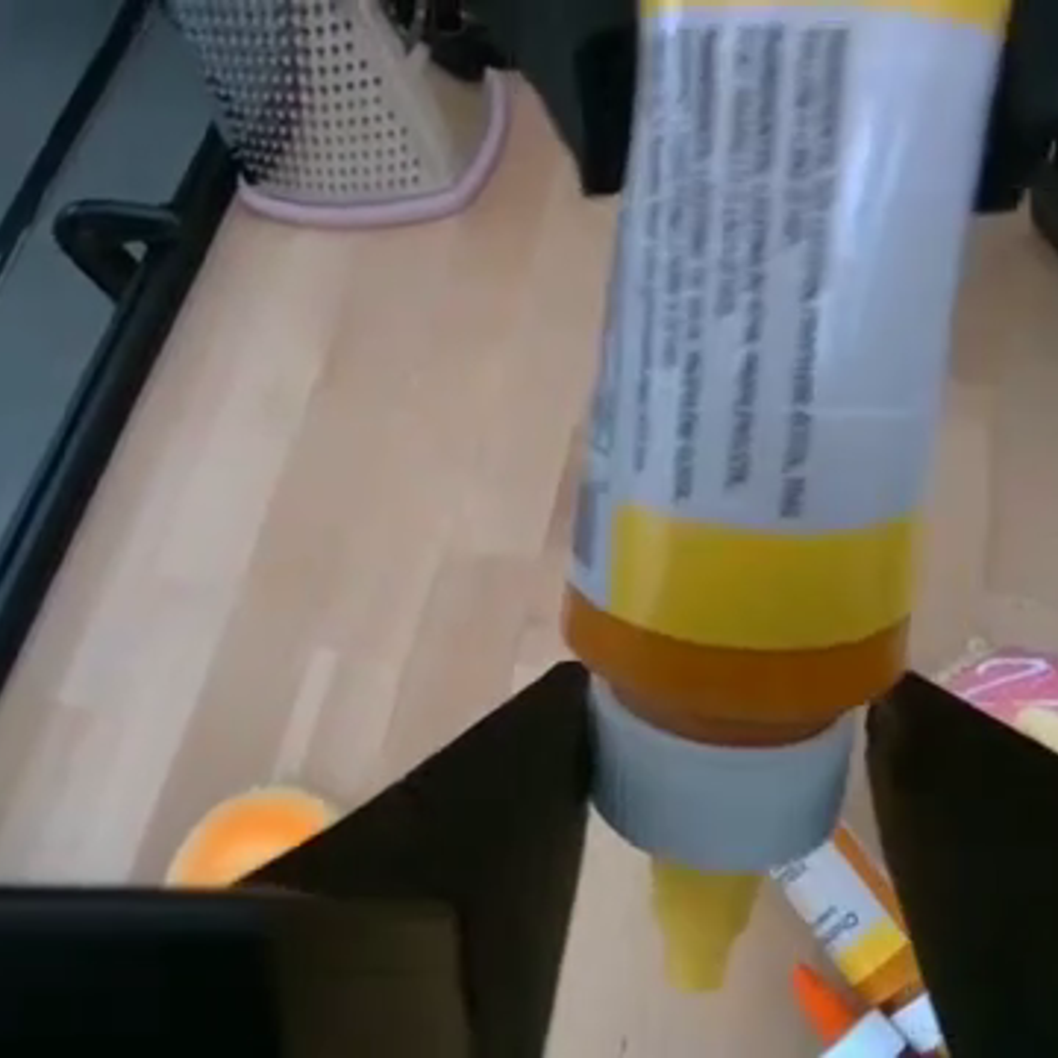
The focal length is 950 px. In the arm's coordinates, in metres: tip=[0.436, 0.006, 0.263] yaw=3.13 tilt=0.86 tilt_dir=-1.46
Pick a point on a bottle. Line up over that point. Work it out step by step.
Bottle: at (777, 383)
Going straight down, the gripper lands at: (725, 704)
Offset right in the picture ≈ 0.007 m
Offset up in the picture ≈ 0.013 m
Picture right, in the arm's axes = (cos(yaw), sin(yaw)) = (cos(3.13), sin(3.13)) = (-1.000, 0.012)
Picture up, in the arm's axes = (-sin(yaw), cos(yaw)) = (-0.012, -1.000)
Move = offset right × picture right + offset up × picture up = 0.007 × (-1.000, 0.012) + 0.013 × (-0.012, -1.000) = (-0.007, -0.013) m
New position = tip + move = (0.436, 0.006) + (-0.007, -0.013) = (0.429, -0.007) m
Length of the move = √((-0.007)² + (-0.013)²) = 0.015 m
Lined up before moving (within 0.02 m)? 0.015 < 0.02, so yes
